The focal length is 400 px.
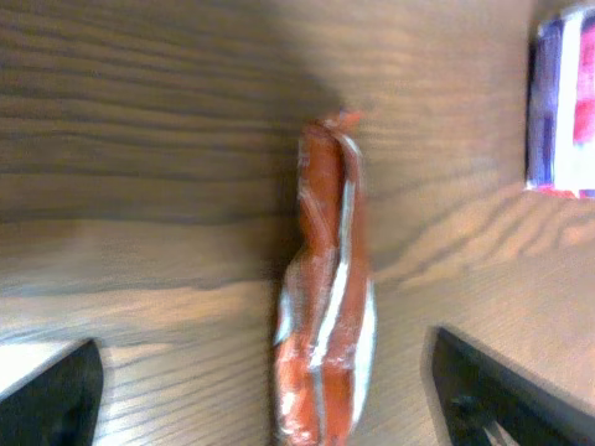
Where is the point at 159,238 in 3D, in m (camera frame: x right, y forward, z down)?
(-0.052, 0.146, 0.006)

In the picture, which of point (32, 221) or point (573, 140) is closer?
point (32, 221)

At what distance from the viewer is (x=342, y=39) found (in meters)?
0.201

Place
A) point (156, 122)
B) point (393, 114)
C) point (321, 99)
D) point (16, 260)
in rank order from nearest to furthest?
point (16, 260) → point (156, 122) → point (321, 99) → point (393, 114)

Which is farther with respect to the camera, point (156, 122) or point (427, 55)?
point (427, 55)

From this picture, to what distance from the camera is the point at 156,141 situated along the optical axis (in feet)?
0.471

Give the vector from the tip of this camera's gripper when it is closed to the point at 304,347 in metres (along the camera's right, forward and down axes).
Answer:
(0.012, 0.065, 0.014)

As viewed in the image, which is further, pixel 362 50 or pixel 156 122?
pixel 362 50

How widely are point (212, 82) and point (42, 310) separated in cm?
10.3

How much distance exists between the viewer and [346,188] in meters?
0.155

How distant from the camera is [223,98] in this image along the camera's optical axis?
160 mm

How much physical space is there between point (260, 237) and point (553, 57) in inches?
10.77

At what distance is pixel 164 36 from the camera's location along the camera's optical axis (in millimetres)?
143

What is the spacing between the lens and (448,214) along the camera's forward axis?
26.7cm

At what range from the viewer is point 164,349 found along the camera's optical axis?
14.9 centimetres

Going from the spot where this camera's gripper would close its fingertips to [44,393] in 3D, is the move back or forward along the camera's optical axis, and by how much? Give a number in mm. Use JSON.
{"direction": "back", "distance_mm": 29}

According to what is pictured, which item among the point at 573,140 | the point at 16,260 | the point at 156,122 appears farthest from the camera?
the point at 573,140

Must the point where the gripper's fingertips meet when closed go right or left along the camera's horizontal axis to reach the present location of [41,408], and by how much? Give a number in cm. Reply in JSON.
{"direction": "left", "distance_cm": 3.3}

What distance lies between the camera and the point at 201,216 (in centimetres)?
15.7

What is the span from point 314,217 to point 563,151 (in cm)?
24.3

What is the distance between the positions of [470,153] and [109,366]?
251mm

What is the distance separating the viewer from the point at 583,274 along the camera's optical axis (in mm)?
424

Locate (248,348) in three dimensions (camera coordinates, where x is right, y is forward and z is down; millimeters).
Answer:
(-22, 174, 55)

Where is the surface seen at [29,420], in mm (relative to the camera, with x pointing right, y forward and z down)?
(-42, 59, 31)

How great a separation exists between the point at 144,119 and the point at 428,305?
20.0cm

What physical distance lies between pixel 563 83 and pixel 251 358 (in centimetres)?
29.2

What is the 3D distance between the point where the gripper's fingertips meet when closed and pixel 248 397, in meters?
0.092
